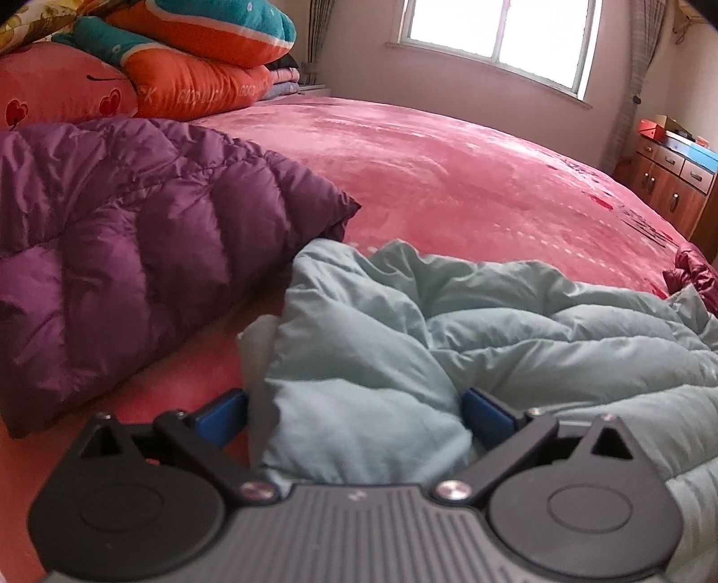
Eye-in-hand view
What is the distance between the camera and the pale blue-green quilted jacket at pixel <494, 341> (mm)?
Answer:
The depth is 159mm.
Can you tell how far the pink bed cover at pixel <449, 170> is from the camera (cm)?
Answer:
Depth: 48.7cm.
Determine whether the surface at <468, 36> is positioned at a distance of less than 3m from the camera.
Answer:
yep
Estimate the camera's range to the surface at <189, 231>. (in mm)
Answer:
I'd say 173mm.
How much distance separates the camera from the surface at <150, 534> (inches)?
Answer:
1.6in, roughly.
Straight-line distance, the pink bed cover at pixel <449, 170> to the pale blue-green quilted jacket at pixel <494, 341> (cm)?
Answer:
Roughly 41.6cm.
